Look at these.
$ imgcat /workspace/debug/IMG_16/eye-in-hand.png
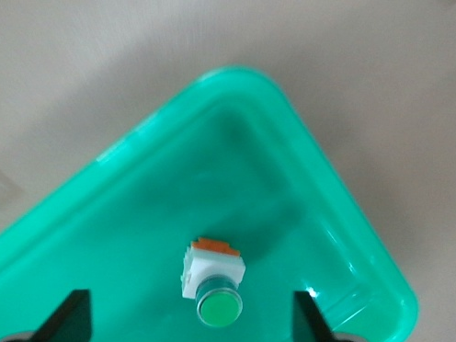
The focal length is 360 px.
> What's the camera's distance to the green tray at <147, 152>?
Looks like 24.0 centimetres.
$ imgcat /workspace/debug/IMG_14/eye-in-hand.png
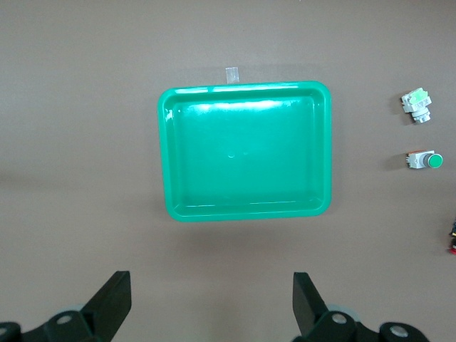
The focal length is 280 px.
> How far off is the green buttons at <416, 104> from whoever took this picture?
Looks like 53.7 centimetres.
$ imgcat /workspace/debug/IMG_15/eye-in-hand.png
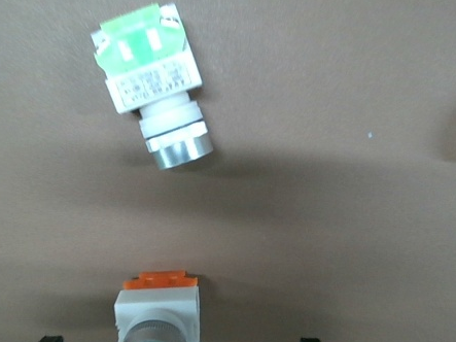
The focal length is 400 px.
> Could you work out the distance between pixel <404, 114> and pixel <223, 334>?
Looks like 14.5 centimetres.
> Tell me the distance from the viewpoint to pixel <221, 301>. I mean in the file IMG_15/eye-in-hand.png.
Depth: 20.7 centimetres.
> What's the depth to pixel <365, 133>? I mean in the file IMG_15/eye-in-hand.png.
19.5 centimetres.
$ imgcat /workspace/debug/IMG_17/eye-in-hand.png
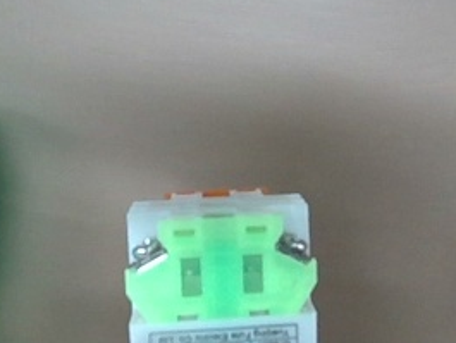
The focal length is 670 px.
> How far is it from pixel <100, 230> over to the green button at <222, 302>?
My estimate is 11.7 centimetres.
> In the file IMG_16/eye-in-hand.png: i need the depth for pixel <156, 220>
Pixel <156, 220> sits about 26.3 centimetres away.
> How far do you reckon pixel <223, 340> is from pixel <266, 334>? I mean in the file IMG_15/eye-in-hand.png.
Straight line: 2.3 centimetres.
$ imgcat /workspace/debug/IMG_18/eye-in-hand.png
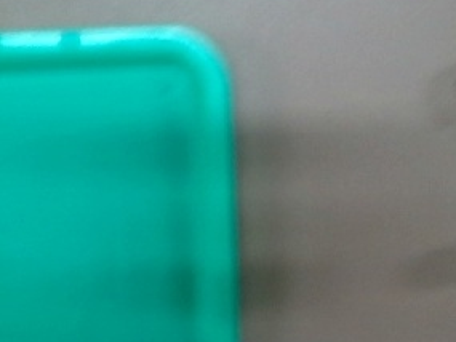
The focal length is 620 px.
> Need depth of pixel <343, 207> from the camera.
The camera is 42.4 centimetres from pixel <343, 207>.
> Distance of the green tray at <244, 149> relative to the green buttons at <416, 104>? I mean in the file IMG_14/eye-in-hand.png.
That's roughly 34.8 centimetres.
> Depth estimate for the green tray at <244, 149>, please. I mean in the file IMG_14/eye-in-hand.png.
Around 56.5 centimetres.
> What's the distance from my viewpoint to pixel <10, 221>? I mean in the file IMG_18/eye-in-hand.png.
About 41.4 centimetres.
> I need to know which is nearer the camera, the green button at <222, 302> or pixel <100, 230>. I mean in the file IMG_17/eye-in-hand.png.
Going with the green button at <222, 302>.
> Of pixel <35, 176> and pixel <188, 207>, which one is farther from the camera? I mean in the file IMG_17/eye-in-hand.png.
Pixel <35, 176> is the more distant one.
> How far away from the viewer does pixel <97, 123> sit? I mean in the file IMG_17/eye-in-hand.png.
About 23.8 centimetres from the camera.
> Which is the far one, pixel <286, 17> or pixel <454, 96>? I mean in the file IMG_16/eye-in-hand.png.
Pixel <454, 96> is more distant.
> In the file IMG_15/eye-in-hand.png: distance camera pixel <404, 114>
It's about 19.5 centimetres away.
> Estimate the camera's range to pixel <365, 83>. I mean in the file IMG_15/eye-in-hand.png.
That's 19.1 centimetres.
